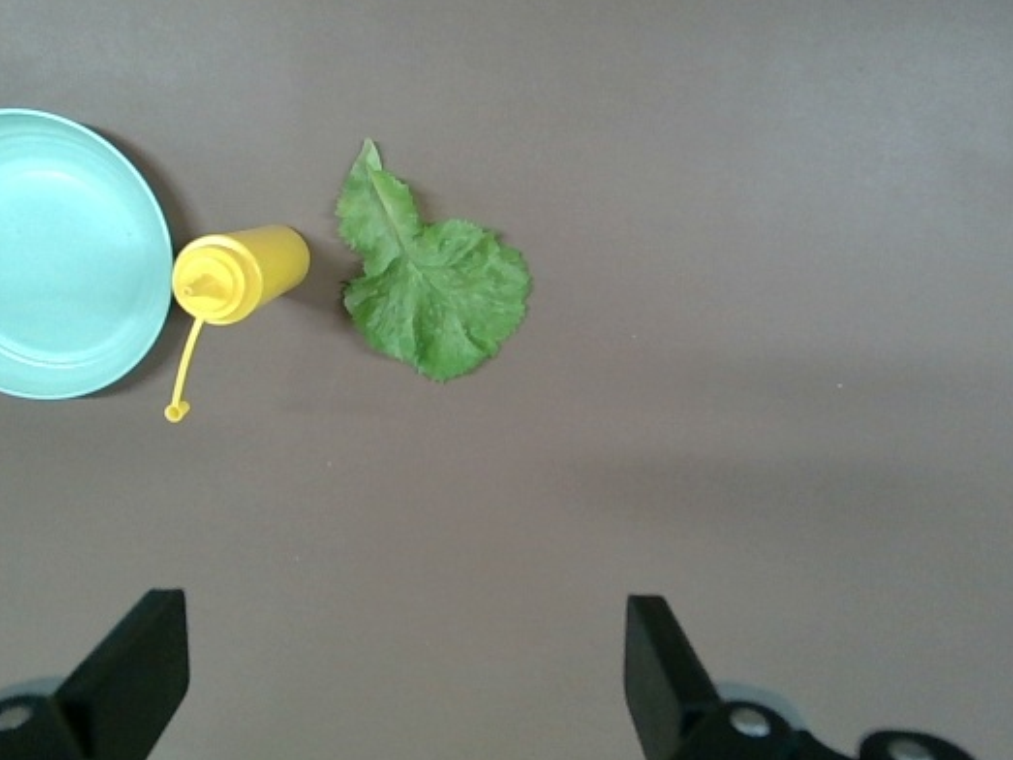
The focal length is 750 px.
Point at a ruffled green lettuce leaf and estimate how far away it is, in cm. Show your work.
Pixel: (427, 284)
Endpoints: (337, 218), (503, 342)
Span in pixels = √((503 - 337)² + (342 - 218)²) = 207 px
True span ≈ 14.5 cm
Depth = focal length · true span / span in pixels = 750 · 14.5 / 207 = 52.5 cm
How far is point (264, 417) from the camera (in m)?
0.557
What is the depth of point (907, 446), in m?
0.550
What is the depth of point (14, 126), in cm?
50.0
